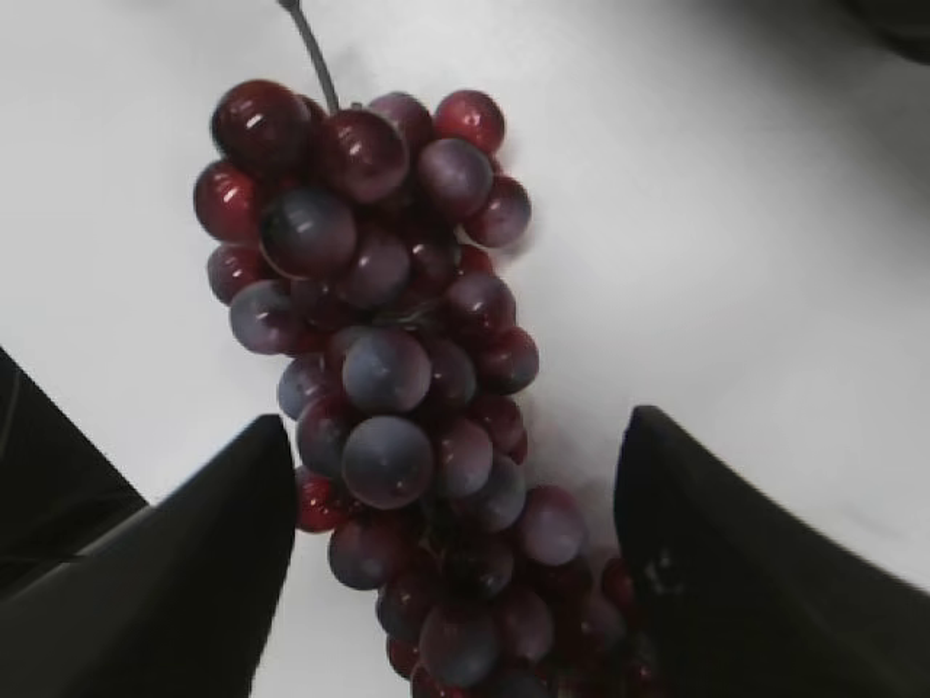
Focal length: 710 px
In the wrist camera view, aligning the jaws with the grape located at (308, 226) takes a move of two centimetres left and four centimetres up.
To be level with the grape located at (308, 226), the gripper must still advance one centimetre.
